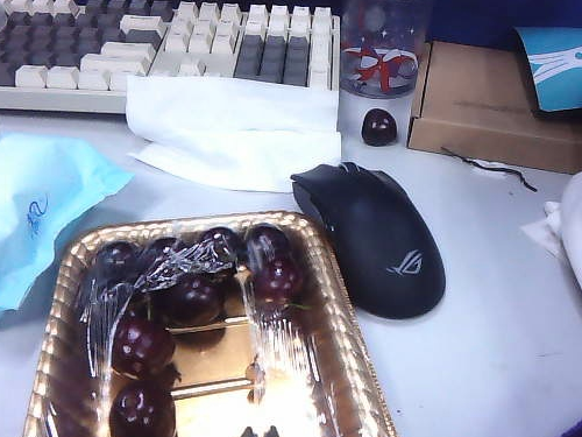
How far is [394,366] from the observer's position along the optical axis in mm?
253

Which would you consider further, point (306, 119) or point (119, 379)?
point (306, 119)

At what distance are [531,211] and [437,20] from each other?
0.252 meters

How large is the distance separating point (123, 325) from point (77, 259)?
5.9 centimetres

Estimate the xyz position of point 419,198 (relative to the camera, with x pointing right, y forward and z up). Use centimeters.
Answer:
(8.9, 36.5, 1.4)

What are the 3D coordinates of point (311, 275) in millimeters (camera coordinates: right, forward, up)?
(11, 273, -30)

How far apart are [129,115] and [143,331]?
0.681 feet

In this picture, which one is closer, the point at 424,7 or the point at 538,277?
the point at 538,277

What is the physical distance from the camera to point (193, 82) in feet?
1.298

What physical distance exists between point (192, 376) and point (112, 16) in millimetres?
355

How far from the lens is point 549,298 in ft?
0.957

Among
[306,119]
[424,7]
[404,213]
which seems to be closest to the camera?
[404,213]

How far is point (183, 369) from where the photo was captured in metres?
0.245

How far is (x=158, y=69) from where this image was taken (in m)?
0.427

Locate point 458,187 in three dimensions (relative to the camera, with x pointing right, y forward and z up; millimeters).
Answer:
(120, 378, 23)

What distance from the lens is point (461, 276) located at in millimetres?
304

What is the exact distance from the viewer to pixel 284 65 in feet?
1.433

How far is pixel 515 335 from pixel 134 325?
189 mm

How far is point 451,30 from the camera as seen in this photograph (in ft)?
1.720

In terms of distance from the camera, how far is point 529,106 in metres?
0.423

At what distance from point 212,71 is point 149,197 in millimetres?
130

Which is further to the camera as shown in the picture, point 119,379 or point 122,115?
point 122,115

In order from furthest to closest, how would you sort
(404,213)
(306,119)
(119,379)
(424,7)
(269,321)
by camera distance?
1. (424,7)
2. (306,119)
3. (404,213)
4. (269,321)
5. (119,379)
